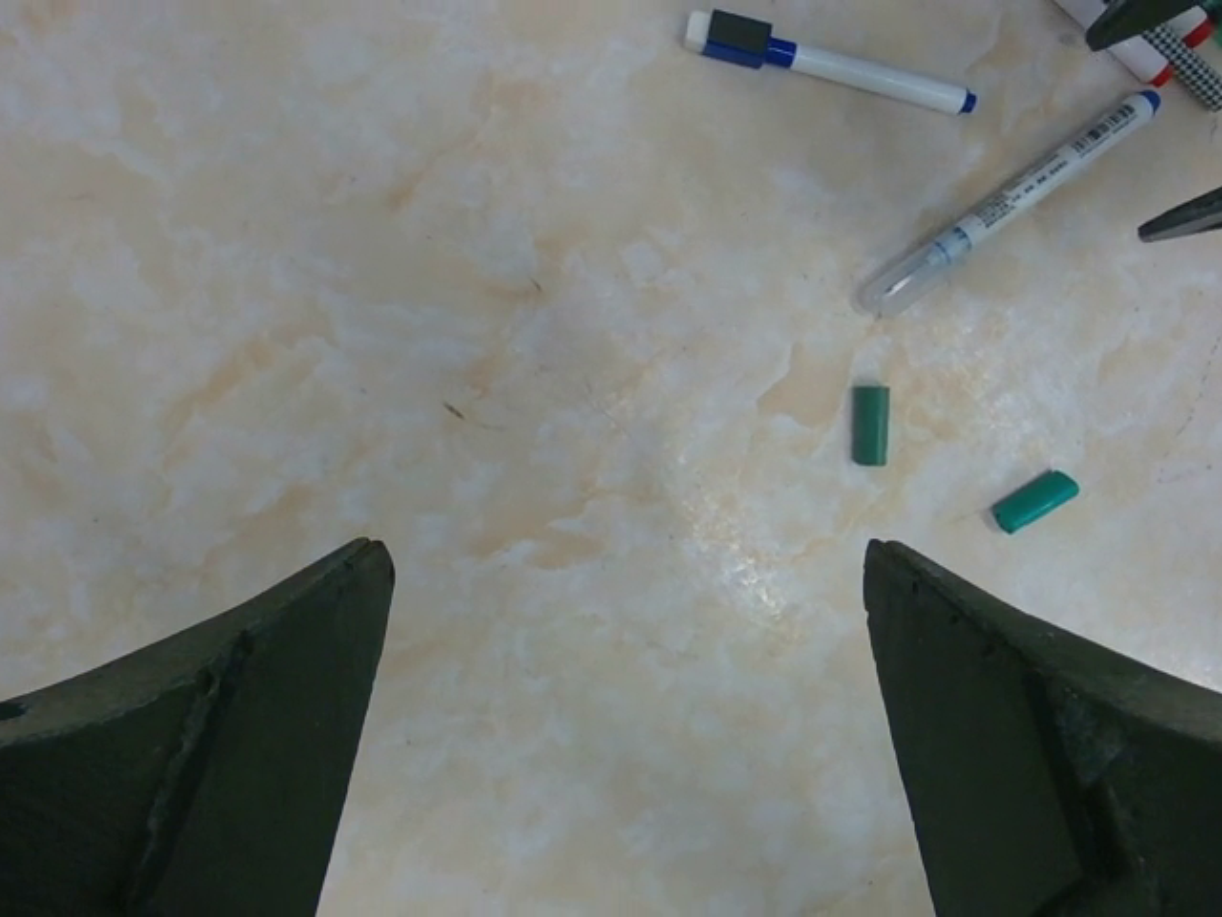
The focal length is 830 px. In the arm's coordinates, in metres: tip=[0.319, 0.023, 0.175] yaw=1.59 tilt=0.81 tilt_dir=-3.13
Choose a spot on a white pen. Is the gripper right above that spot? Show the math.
White pen: pixel (917, 272)
Spot straight below the gripper: (622, 483)
Gap right in the picture ~ 0.111 m
Gap up in the picture ~ 0.080 m
Picture right, in the arm's axes = (cos(yaw), sin(yaw)) = (cos(1.59), sin(1.59)) = (-0.019, 1.000)
Picture up, in the arm's axes = (-sin(yaw), cos(yaw)) = (-1.000, -0.019)
Move = gap right * picture right + gap up * picture up = 0.111 * (-0.019, 1.000) + 0.080 * (-1.000, -0.019) = (-0.082, 0.109) m
Target = tip + move = (0.319, 0.023) + (-0.082, 0.109) = (0.237, 0.132) m
Length of the move = sqrt((-0.082)**2 + 0.109**2) = 0.136 m
Lined up (within 0.02 m)? 0.136 >= 0.02, so no
